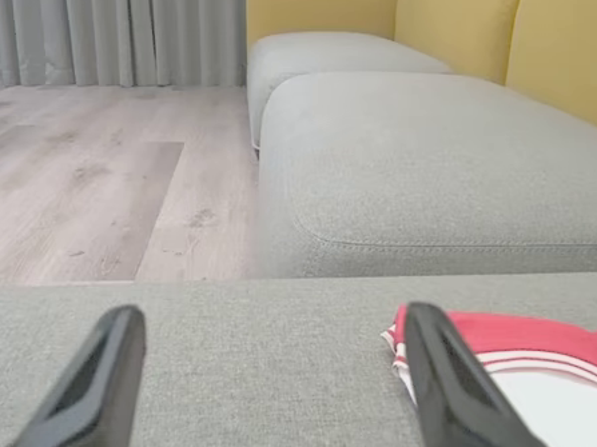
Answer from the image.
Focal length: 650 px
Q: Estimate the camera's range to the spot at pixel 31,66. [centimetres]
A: Approx. 357 centimetres
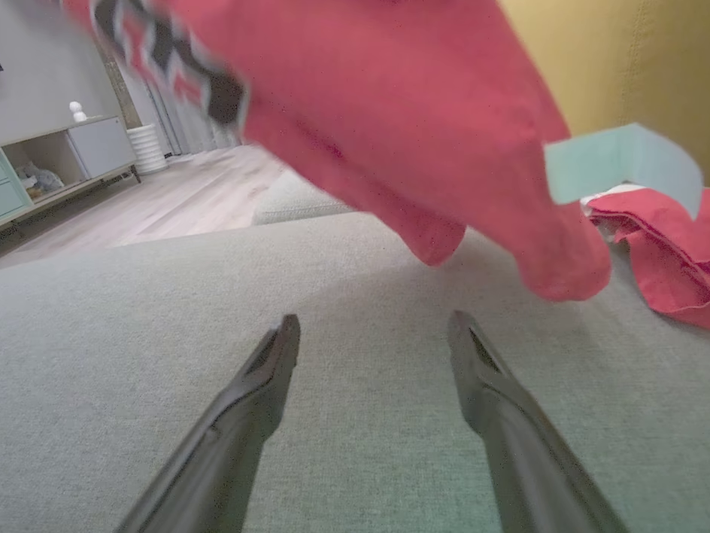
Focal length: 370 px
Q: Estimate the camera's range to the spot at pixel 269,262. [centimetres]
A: Approx. 35 centimetres
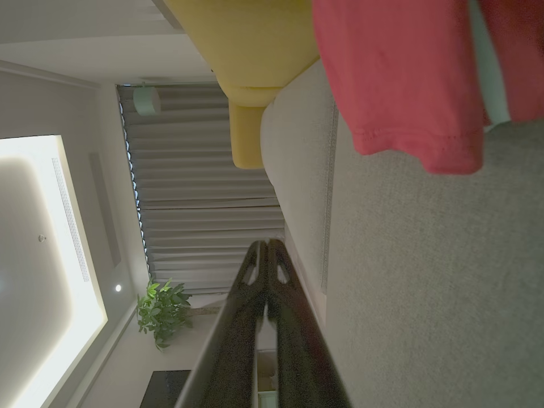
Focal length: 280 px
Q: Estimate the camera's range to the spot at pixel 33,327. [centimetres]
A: Approx. 227 centimetres
